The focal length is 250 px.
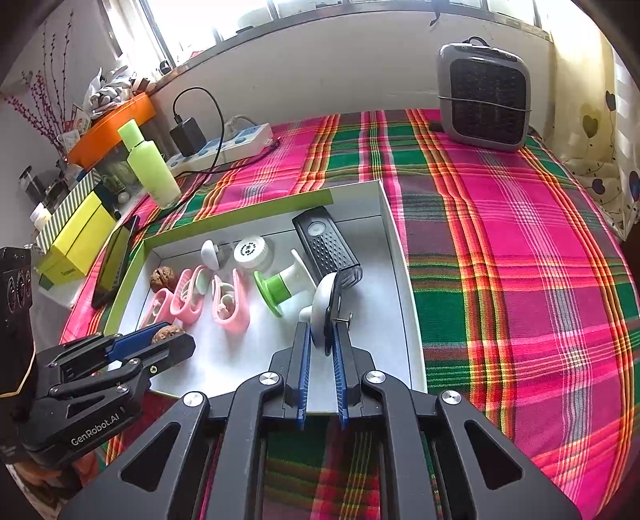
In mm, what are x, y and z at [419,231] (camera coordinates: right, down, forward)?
(78, -29, 176)

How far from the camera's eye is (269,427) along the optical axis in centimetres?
6.7

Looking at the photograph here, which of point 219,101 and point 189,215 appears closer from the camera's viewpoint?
point 189,215

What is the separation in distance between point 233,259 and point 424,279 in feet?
0.503

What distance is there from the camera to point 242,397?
68 millimetres

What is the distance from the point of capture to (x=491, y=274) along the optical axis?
137mm

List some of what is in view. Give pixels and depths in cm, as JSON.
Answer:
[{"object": "green-and-white spool", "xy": [281, 288], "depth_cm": 14.3}, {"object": "white round toy", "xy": [322, 308], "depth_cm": 11.1}, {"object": "black remote", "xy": [326, 246], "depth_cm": 15.7}, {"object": "walnut", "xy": [167, 333], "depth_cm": 14.4}]

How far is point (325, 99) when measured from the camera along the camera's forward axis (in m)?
0.419

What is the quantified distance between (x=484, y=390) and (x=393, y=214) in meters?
0.148

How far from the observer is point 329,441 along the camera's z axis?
0.108 metres

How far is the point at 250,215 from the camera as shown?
0.190 meters

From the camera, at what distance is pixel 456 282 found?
5.65 inches

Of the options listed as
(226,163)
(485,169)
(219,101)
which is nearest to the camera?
(485,169)

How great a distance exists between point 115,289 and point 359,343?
0.294 metres

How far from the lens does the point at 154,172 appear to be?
27.8 cm

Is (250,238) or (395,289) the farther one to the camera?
(250,238)

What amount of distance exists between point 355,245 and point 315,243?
0.113ft

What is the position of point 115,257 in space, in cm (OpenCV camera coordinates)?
(-29.6, -1.6, 26.9)
